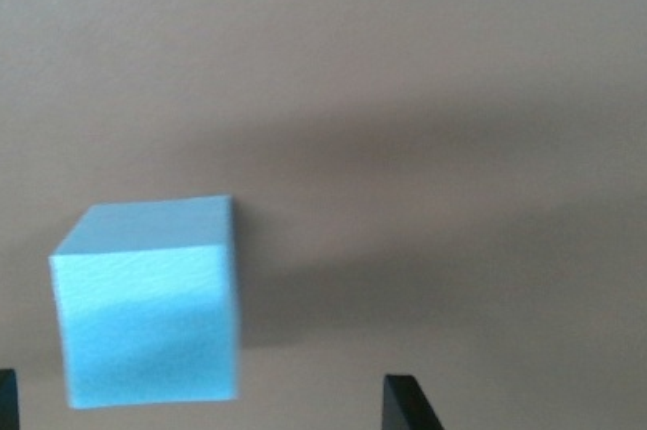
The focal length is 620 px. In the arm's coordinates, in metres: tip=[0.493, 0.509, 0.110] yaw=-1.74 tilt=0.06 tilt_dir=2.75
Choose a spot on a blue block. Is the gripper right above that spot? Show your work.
Blue block: pixel (143, 270)
Where the gripper would land: (213, 320)
Error right in the image ≈ -0.022 m
Error up in the image ≈ 0.018 m
Image right, in the arm's axes = (cos(yaw), sin(yaw)) = (cos(-1.74), sin(-1.74)) = (-0.168, -0.986)
Image up, in the arm's axes = (-sin(yaw), cos(yaw)) = (0.986, -0.168)
Move = error right × image right + error up × image up = -0.022 × (-0.168, -0.986) + 0.018 × (0.986, -0.168) = (0.021, 0.019) m
New position = tip + move = (0.493, 0.509) + (0.021, 0.019) = (0.514, 0.528) m
Length of the move = √(0.021² + 0.019²) = 0.028 m
Lined up (within 0.02 m)? 0.028 ≥ 0.02, so no
